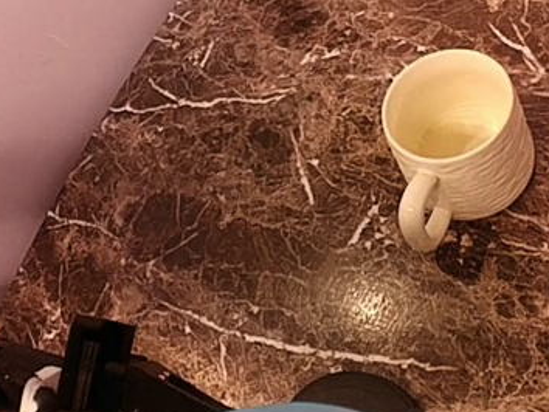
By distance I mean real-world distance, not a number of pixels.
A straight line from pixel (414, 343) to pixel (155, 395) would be 21.1 cm long.
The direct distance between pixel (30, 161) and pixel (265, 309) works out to 41.9 cm.
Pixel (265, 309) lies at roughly 43.3 cm from the camera.
